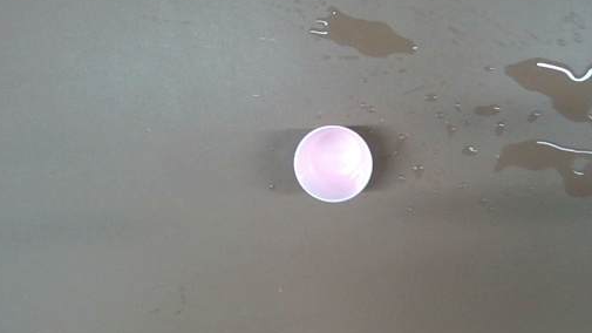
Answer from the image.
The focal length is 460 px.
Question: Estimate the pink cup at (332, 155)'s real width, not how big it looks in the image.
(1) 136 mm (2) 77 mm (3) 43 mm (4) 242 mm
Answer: (2) 77 mm

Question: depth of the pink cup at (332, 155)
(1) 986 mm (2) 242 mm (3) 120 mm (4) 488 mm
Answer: (4) 488 mm

